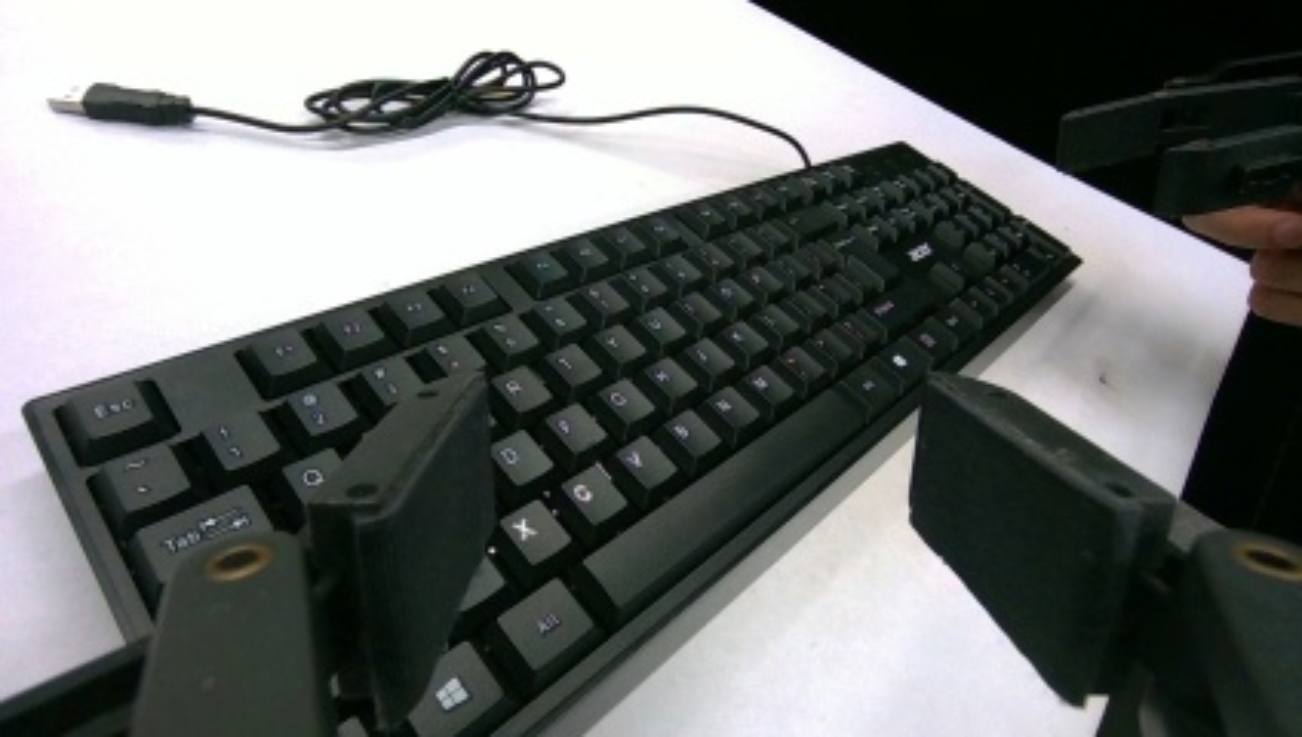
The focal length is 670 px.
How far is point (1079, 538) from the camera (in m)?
0.068
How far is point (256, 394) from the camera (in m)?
0.168
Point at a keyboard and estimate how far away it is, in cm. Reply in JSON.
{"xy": [701, 345], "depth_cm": 22.2}
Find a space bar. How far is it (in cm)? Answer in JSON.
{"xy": [624, 575], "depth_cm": 16.0}
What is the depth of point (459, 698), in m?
0.132
